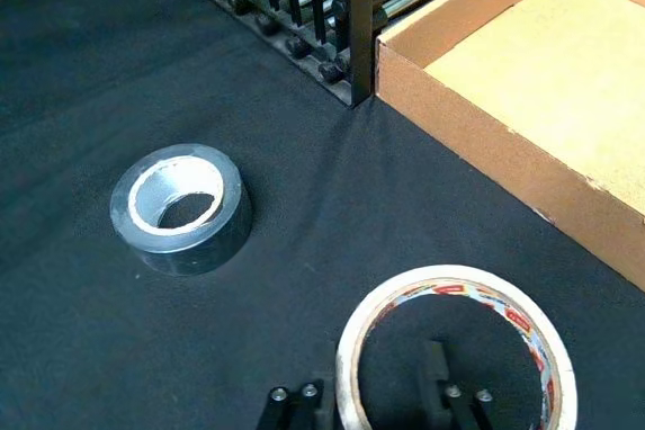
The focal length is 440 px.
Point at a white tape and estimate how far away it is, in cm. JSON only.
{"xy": [494, 293], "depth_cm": 18.9}
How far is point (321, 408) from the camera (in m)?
0.154
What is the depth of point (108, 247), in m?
0.212
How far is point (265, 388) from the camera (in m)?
0.177
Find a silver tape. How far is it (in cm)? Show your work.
Location: (193, 251)
Opposite edges: (136, 254), (234, 162)
Apparent size = sqrt((234 - 136)^2 + (254 - 162)^2) = 134 px
True size: about 5.8 cm
Depth = focal length * true size / apparent size = 440 * 5.8 / 134 = 19.0 cm
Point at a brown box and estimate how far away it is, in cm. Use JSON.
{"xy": [542, 73], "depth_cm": 26.9}
